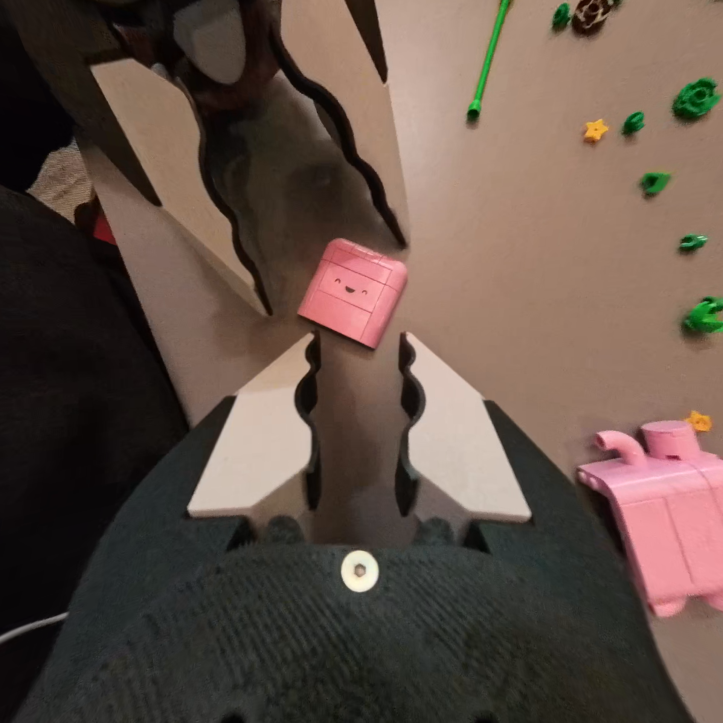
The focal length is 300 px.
Input: Report the depth value at the spot at [29, 598].
Output: ~12.2 centimeters
Input: What's the depth of the spot at [710, 433] in this frame?
Output: ~13.8 centimeters
Input: Is it the spot at [153, 24] or the spot at [58, 572] that's closer to the camera?
Output: the spot at [153, 24]
Input: Report the depth value at the spot at [505, 290].
Output: ~15.5 centimeters
Input: How far off is the spot at [646, 179] from whoever took this picture?
Output: ~14.4 centimeters
Input: Camera distance of the spot at [703, 140]?
Output: ~14.4 centimeters
